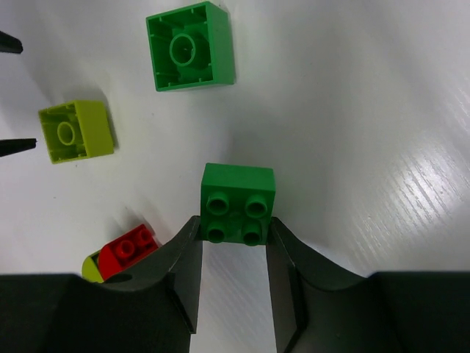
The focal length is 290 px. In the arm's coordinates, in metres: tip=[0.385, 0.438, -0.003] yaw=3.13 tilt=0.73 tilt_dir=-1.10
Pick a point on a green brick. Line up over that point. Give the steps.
Green brick: at (237, 193)
Where the gripper would land: (234, 222)
Offset right in the image ~ 0.009 m
Offset up in the image ~ 0.021 m
Image right, in the arm's axes = (cos(yaw), sin(yaw)) = (cos(3.13), sin(3.13)) = (-1.000, 0.012)
Image up, in the arm's axes = (-sin(yaw), cos(yaw)) = (-0.012, -1.000)
Move = offset right * image right + offset up * image up = 0.009 * (-1.000, 0.012) + 0.021 * (-0.012, -1.000) = (-0.009, -0.021) m
New position = tip + move = (0.385, 0.438) + (-0.009, -0.021) = (0.376, 0.417) m
Length of the move = sqrt((-0.009)**2 + (-0.021)**2) = 0.023 m
Lined up already (within 0.02 m)? 0.023 >= 0.02, so no
